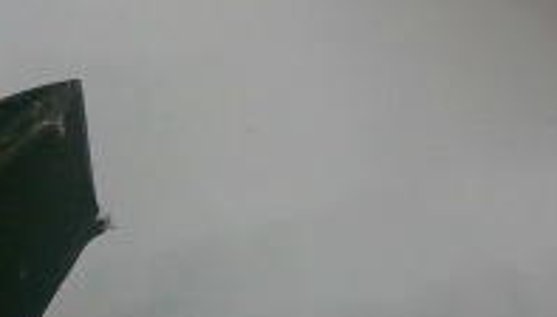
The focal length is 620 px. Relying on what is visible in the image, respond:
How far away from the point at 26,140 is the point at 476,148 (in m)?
0.138

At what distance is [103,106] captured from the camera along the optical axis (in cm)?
20.5

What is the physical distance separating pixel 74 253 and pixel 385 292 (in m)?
0.081

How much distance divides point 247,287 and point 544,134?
103mm

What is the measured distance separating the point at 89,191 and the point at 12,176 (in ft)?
0.065

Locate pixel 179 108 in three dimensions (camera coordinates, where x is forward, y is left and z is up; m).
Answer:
(0.202, 0.032, 0.016)

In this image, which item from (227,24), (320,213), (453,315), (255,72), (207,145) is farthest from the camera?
(227,24)

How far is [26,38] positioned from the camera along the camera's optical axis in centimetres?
23.6

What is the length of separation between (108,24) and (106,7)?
14 millimetres

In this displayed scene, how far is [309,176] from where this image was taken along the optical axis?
0.584ft

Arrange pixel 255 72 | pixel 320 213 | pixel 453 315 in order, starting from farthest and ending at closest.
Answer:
pixel 255 72
pixel 320 213
pixel 453 315

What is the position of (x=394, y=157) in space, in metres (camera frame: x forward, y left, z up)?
(0.182, -0.035, 0.001)

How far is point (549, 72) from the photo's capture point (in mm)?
208

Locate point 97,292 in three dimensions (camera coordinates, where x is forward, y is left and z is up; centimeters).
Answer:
(15.4, 4.3, -3.1)

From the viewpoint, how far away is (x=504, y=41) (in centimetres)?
22.3

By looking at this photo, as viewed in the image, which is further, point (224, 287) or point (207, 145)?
point (207, 145)

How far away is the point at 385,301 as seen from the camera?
0.484 feet

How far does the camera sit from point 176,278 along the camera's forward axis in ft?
0.511

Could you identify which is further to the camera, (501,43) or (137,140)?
(501,43)

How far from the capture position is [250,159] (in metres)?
0.184

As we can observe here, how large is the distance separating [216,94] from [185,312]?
0.266 feet

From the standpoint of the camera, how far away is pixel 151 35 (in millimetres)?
234

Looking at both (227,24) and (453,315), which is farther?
(227,24)
